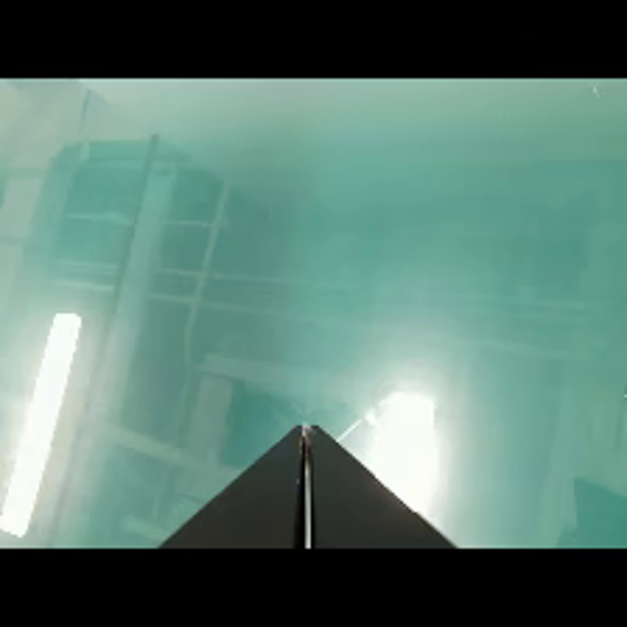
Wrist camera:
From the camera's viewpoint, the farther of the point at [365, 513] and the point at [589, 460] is the point at [589, 460].
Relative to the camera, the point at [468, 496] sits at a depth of 0.373 meters.
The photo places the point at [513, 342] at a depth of 0.375 meters.
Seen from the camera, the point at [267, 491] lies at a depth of 0.125 meters.
